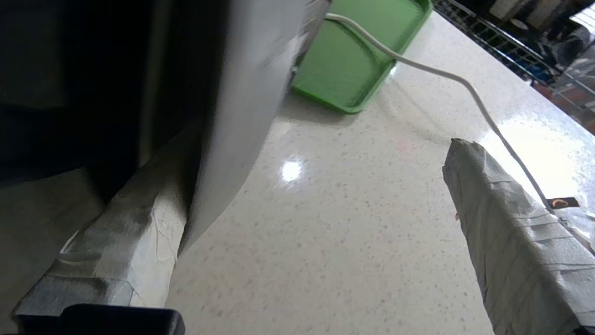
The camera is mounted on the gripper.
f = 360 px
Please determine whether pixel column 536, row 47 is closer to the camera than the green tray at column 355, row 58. no
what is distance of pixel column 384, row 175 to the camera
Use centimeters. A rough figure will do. Close to 36 cm.
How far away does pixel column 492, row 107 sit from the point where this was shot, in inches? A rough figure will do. Looks like 20 in.
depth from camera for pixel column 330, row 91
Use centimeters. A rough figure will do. 39 cm, roughly.
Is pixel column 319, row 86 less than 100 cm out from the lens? yes
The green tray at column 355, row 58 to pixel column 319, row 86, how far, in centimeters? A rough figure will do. It's about 9 cm.
